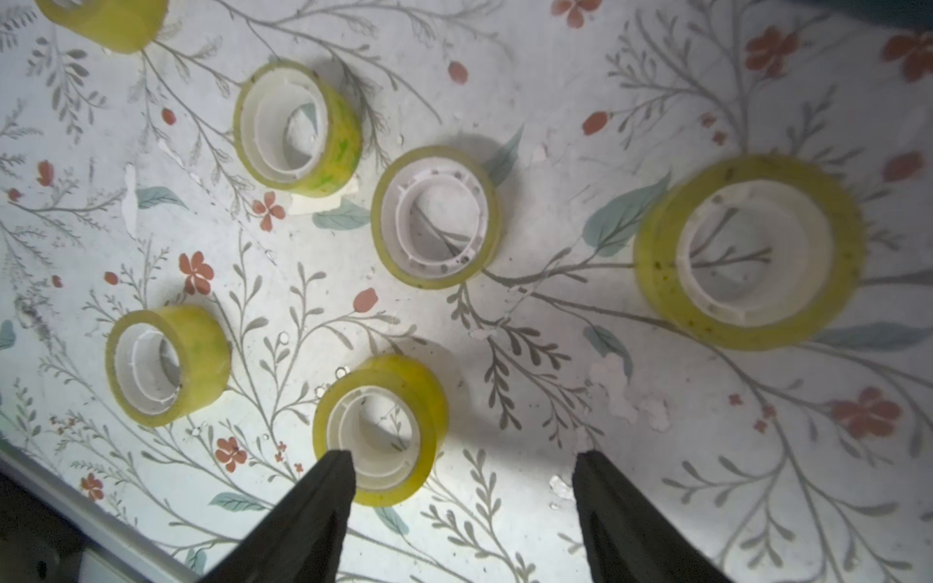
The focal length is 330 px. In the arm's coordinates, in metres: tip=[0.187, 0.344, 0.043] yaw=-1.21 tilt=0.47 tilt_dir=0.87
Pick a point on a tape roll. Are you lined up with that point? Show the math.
Tape roll: at (798, 205)
Spot straight below the gripper: (482, 426)
Error right in the image ≈ 0.086 m
Error up in the image ≈ 0.071 m
Image right, in the arm's axes = (cos(yaw), sin(yaw)) = (cos(-1.21), sin(-1.21)) = (0.353, -0.936)
Image up, in the arm's axes = (-sin(yaw), cos(yaw)) = (0.936, 0.353)
Move = error right × image right + error up × image up = 0.086 × (0.353, -0.936) + 0.071 × (0.936, 0.353) = (0.097, -0.055) m
Target = tip + move = (0.187, 0.344) + (0.097, -0.055) = (0.284, 0.289) m
Length of the move = √(0.097² + (-0.055)²) = 0.112 m
Lined up (within 0.02 m)? 0.112 ≥ 0.02, so no
